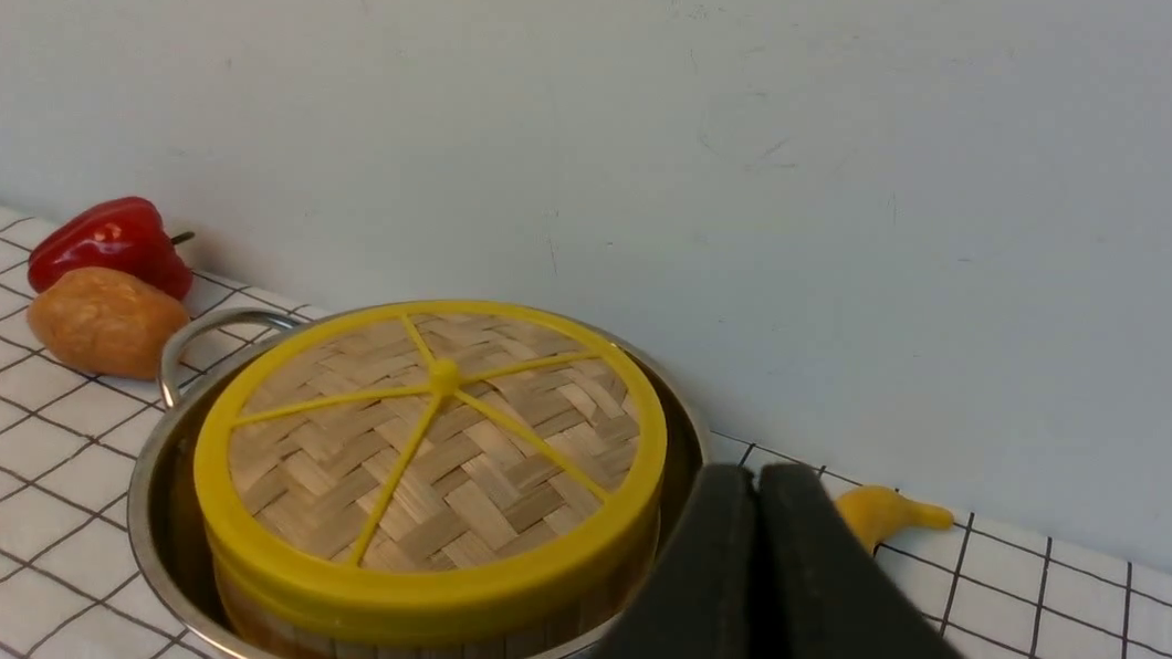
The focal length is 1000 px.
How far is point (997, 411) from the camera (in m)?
0.60
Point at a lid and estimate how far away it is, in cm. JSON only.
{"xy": [432, 445], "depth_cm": 47.1}
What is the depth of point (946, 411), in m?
0.61
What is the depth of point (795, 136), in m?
0.56
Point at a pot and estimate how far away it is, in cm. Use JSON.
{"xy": [163, 505], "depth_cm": 46.6}
